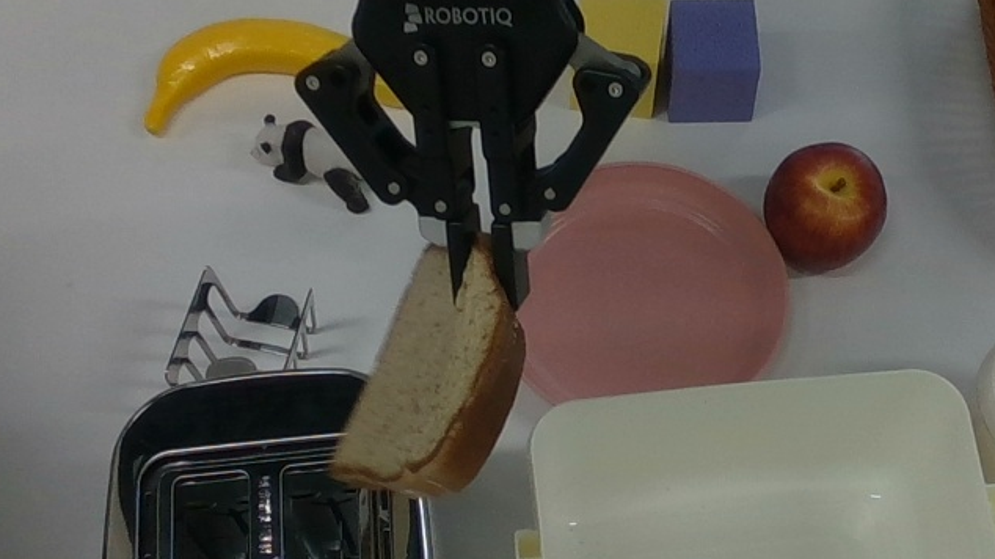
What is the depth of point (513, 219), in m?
0.521
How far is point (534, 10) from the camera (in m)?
0.484
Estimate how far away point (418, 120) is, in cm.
50.6
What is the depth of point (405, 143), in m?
0.540
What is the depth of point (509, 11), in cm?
48.6
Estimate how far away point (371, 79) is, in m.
0.522
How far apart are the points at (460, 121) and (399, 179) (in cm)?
3.4
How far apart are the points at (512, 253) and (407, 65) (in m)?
0.082
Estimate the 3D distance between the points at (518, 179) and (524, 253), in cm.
3.2
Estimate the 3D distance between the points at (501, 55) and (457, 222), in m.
0.072
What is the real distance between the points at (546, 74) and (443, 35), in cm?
3.9
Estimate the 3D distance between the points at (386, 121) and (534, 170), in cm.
6.0
